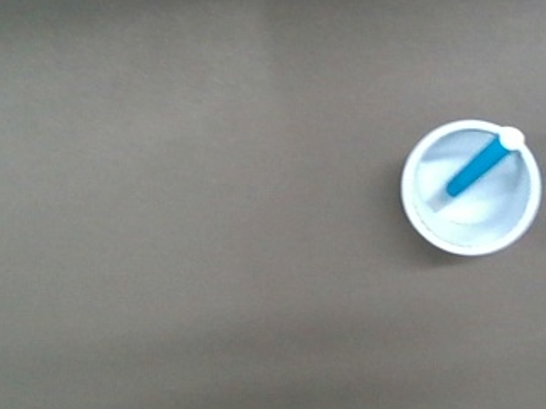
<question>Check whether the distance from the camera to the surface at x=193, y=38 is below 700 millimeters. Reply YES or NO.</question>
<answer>YES</answer>
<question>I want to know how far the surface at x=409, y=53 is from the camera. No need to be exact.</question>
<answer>521 millimeters</answer>
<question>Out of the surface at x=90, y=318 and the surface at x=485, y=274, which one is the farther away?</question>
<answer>The surface at x=90, y=318</answer>
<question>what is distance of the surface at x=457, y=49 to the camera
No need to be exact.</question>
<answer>512 millimeters</answer>
